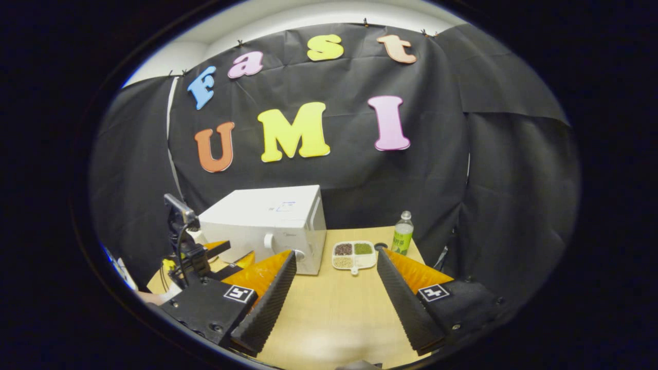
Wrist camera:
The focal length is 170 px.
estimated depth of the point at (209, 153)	77 cm.
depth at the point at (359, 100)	69 cm.
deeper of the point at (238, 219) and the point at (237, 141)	The point at (237, 141).
